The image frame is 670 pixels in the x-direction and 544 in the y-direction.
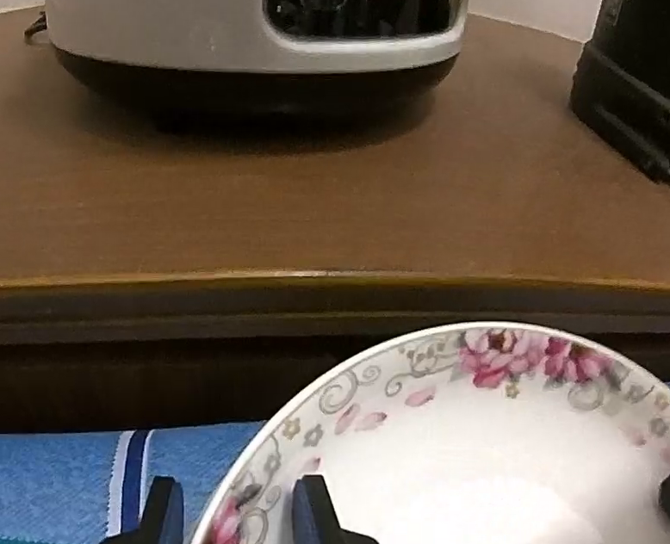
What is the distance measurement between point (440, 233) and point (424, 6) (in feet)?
0.290

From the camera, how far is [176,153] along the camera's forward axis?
0.192 m

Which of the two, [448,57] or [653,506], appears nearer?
[653,506]

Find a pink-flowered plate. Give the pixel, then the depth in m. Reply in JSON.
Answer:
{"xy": [470, 538], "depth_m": 0.144}

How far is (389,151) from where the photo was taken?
215 mm

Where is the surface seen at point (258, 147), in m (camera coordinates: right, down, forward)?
(-0.028, -0.049, 0.202)

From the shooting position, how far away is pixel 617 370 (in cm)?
16.0

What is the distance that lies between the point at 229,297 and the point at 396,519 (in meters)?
0.080

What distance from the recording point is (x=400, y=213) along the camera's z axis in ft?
0.596

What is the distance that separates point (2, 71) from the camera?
25.6 cm

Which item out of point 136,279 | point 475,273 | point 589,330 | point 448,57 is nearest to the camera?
point 136,279

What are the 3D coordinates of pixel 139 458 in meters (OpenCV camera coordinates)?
(-0.058, 0.055, 0.144)

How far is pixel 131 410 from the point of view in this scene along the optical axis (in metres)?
0.176

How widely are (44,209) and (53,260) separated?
29 mm

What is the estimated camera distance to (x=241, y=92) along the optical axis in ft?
0.586

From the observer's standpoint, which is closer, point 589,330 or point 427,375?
point 427,375

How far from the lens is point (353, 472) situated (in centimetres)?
13.8

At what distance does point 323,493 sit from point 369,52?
0.146 meters
